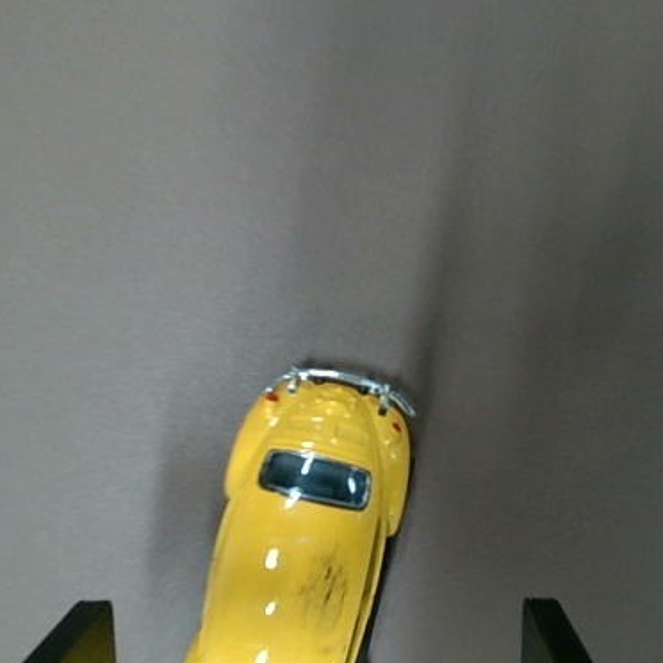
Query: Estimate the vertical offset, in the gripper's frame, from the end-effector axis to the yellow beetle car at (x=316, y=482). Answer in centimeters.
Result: Up 3 cm.
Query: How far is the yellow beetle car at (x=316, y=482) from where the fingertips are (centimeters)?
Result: Roughly 3 cm.
